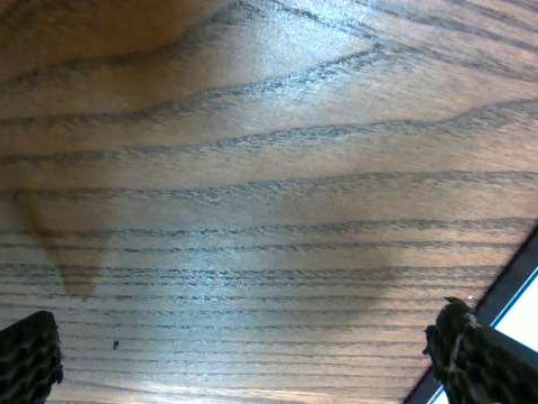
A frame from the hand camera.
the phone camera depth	124 mm
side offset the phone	right: 104 mm
